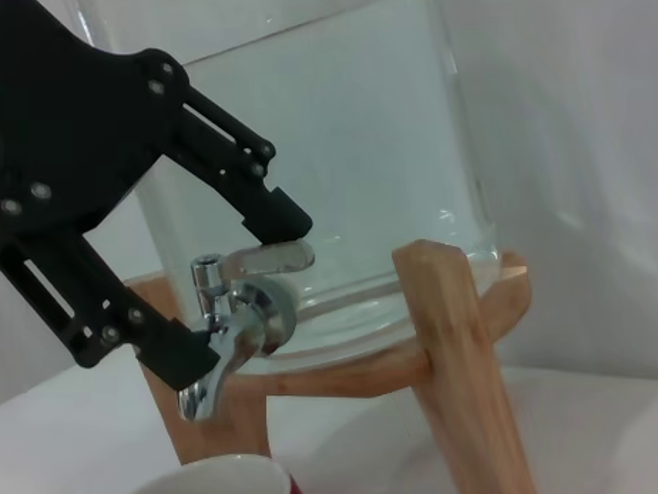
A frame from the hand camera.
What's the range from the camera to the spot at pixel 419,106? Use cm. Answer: 34.6 cm
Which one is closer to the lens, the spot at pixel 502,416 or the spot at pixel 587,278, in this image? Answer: The spot at pixel 502,416
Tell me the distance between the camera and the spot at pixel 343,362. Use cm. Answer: 34.6 cm
